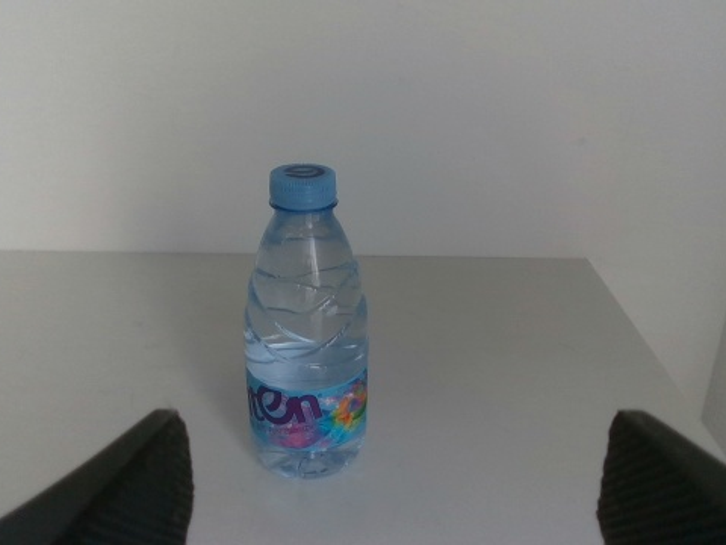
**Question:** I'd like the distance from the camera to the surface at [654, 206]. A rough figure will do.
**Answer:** 64 cm

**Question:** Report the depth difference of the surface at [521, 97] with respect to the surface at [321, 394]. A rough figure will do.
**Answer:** 25 cm

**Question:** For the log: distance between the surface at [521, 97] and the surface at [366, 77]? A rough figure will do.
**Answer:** 14 cm

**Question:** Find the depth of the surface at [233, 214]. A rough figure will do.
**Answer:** 65 cm

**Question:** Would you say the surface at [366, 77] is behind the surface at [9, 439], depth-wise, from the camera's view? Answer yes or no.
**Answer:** yes

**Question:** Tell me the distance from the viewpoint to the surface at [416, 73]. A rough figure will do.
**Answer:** 59 cm

